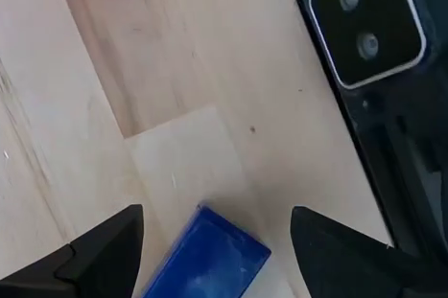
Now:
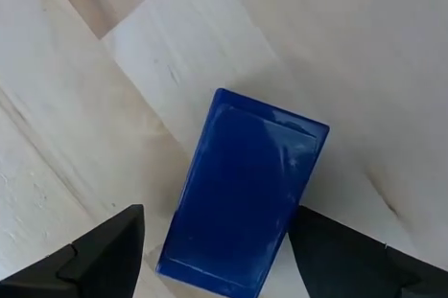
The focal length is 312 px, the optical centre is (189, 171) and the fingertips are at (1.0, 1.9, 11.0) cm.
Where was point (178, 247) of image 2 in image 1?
out of view
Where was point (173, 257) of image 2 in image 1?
out of view
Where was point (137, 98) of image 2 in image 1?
[140, 187]
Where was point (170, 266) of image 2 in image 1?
out of view
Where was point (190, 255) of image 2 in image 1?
out of view
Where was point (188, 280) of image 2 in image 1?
out of view
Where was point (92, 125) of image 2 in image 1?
[99, 198]
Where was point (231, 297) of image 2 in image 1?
out of view
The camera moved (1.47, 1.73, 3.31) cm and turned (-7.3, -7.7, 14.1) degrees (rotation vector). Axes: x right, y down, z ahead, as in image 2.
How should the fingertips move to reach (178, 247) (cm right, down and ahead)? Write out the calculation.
In image 1: out of view, so can't triangulate
Estimated depth ~ 9.4 cm
Right of the camera = (x - centre x) * depth / focal length = (178 - 189) * 9.4 / 312 = -0.3 cm
Down from the camera = (y - centre y) * depth / focal length = (247 - 171) * 9.4 / 312 = 2.3 cm
From the fingertips = (right, down, depth) - fingertips = (-0.3, 2.3, 9.4) - (1.0, 1.9, 11.0) = (-1.3, 0.4, -1.6) cm
Would the fingertips close on that exact spot? yes
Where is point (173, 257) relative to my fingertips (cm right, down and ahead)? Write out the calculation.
In image 1: out of view, so can't triangulate
Estimated depth ~ 9.5 cm
Right of the camera = (x - centre x) * depth / focal length = (173 - 189) * 9.5 / 312 = -0.5 cm
Down from the camera = (y - centre y) * depth / focal length = (257 - 171) * 9.5 / 312 = 2.6 cm
From the fingertips = (right, down, depth) - fingertips = (-0.5, 2.6, 9.5) - (1.0, 1.9, 11.0) = (-1.5, 0.7, -1.5) cm
Would the fingertips close on that exact spot? yes
